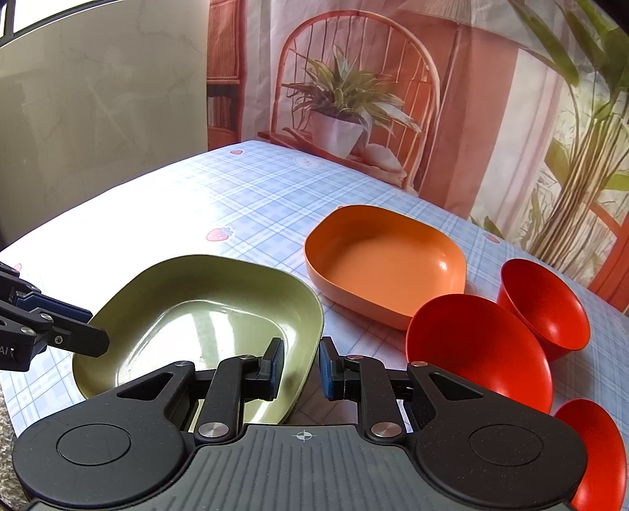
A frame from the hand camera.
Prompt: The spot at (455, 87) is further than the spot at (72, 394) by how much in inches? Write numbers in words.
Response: Nine inches

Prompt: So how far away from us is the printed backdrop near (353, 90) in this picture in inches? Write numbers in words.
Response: Twenty-one inches

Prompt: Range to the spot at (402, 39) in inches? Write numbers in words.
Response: Fifteen inches

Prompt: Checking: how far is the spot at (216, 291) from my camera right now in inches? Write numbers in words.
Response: Nine inches

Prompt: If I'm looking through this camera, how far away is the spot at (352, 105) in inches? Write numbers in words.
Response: Twenty-one inches

